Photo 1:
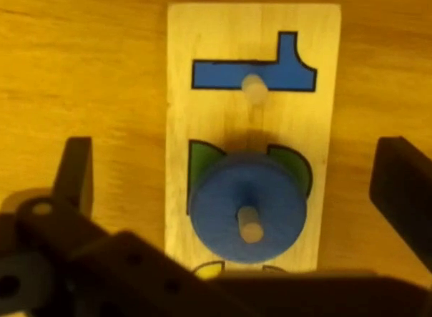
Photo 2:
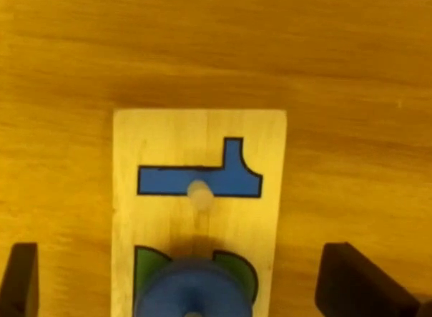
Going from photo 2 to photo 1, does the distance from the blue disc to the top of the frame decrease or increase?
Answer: Decrease
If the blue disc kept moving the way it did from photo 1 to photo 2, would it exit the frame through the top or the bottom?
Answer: The bottom
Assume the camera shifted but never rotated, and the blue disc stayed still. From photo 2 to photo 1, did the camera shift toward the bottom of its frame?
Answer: Yes
